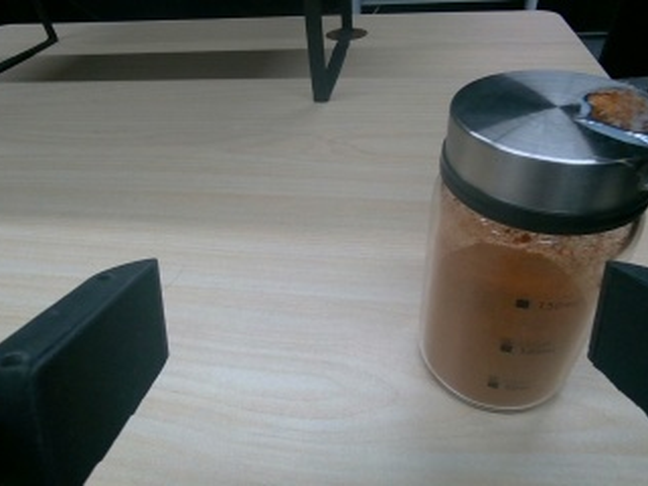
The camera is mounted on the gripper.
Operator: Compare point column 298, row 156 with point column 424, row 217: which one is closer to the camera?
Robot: Point column 424, row 217.
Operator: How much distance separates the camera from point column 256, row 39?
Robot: Maybe 515 mm.
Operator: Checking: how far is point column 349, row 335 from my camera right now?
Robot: About 178 mm.
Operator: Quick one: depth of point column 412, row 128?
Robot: Somewhere near 314 mm.
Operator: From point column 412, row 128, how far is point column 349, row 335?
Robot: Roughly 188 mm.
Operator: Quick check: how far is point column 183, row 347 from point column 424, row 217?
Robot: 135 mm or so.
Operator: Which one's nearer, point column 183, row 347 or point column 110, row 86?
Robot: point column 183, row 347
